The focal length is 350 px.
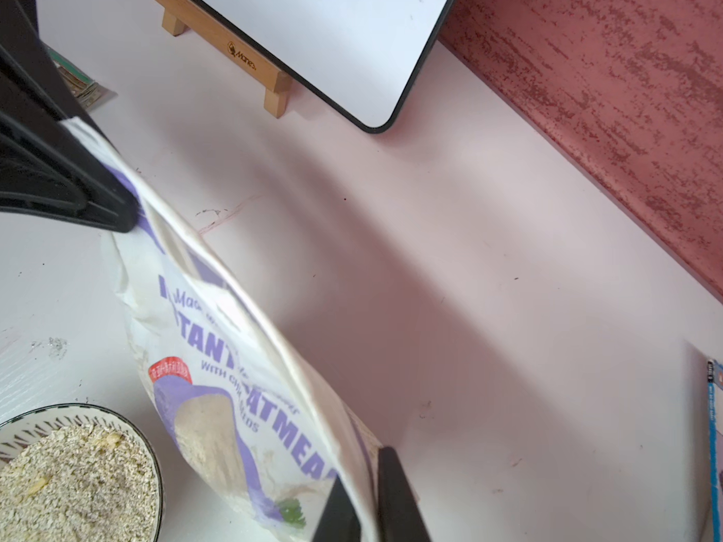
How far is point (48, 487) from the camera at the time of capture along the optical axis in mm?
184

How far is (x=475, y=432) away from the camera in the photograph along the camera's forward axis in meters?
0.290

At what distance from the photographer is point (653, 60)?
1.178ft

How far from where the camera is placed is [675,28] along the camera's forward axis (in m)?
0.335

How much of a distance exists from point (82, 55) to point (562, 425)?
0.583 metres

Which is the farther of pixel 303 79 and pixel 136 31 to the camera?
pixel 136 31

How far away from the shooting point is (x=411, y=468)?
271mm

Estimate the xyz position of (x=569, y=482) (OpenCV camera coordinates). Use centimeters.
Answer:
(17.4, 16.5, 28.8)

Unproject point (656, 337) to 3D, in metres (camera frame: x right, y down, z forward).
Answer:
(0.311, 0.065, 0.361)

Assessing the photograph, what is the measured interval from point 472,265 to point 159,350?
29.1 cm

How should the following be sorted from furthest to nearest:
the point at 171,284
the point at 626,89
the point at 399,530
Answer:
the point at 626,89 → the point at 171,284 → the point at 399,530

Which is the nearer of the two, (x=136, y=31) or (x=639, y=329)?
(x=639, y=329)

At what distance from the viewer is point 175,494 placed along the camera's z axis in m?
0.237

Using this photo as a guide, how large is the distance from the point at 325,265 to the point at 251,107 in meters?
0.191

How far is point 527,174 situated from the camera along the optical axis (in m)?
0.419

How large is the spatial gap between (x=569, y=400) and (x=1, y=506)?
404mm

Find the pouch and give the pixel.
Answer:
(241, 376)

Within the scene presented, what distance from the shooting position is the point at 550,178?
42.3cm
